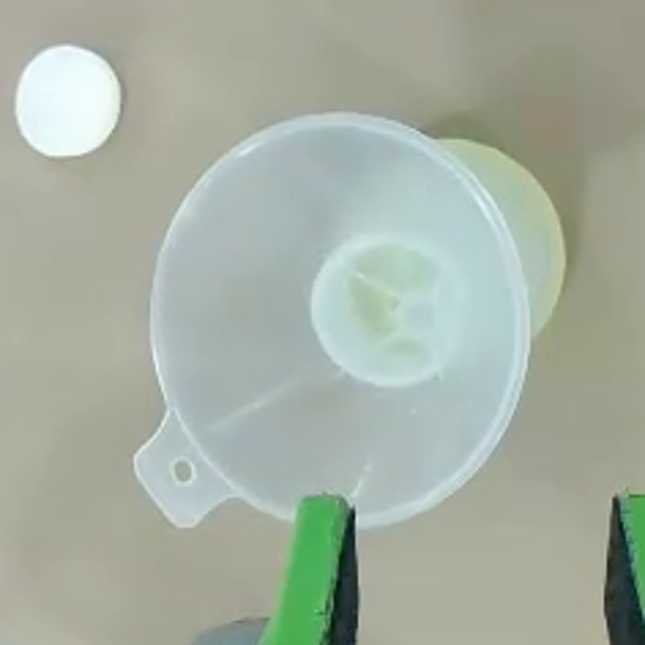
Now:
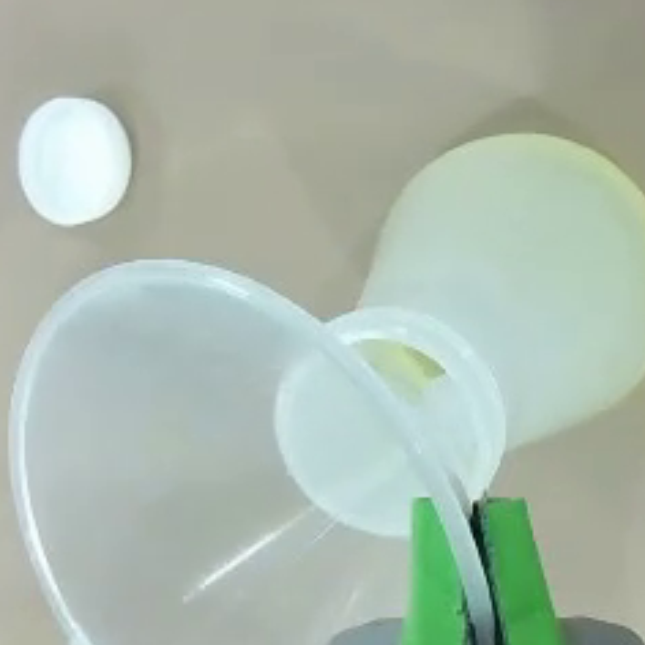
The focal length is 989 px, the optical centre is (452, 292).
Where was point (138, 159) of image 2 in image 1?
[125, 108]
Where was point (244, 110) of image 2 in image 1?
[232, 81]
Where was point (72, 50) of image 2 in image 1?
[79, 5]
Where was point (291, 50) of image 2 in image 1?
[281, 38]
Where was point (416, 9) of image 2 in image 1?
[393, 22]
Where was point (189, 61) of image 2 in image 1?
[189, 32]
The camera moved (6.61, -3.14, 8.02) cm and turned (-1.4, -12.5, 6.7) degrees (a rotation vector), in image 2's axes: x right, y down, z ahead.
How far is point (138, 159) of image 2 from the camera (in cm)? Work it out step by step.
Same point in image 1: (125, 108)
Lens distortion: too large to triangulate
Depth by eye ≈ 39.5 cm
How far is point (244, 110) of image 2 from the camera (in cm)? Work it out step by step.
Same point in image 1: (232, 81)
Lens distortion: too large to triangulate
Depth by eye ≈ 37.6 cm
